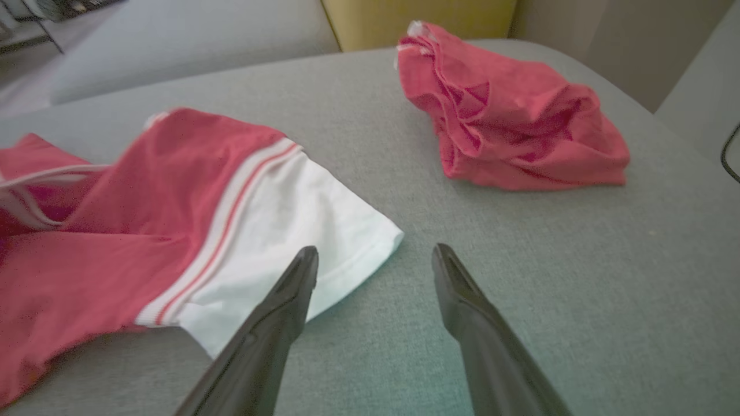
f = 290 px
Q: The spot at pixel [658, 54] — depth?
A: 40.8cm
Q: Distance from camera to the spot at pixel [558, 173] minus distance to the spot at pixel [192, 365]: what is it?
A: 4.0cm
Q: Please report the distance between the lens and the spot at pixel [241, 353].
A: 6.6cm
